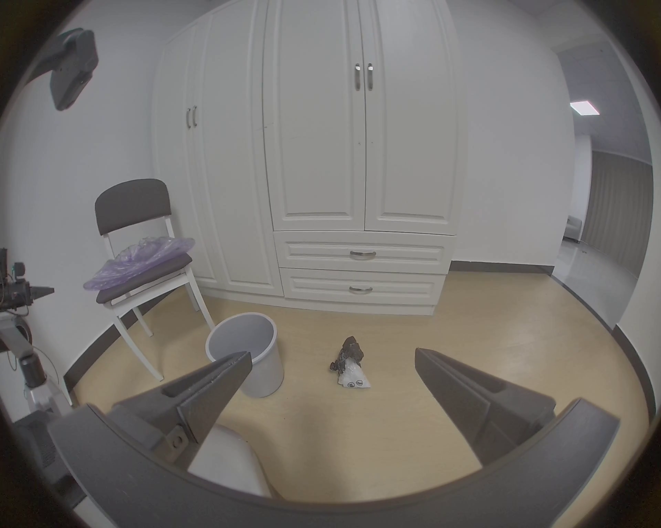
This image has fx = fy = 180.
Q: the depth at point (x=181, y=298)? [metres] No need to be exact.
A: 1.03 m
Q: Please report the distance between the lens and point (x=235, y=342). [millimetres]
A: 576 mm
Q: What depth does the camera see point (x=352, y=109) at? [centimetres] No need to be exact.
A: 51 cm
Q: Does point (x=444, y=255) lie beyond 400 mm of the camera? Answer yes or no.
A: Yes
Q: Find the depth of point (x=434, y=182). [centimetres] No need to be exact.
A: 58 cm
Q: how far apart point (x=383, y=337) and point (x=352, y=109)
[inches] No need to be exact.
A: 37 in
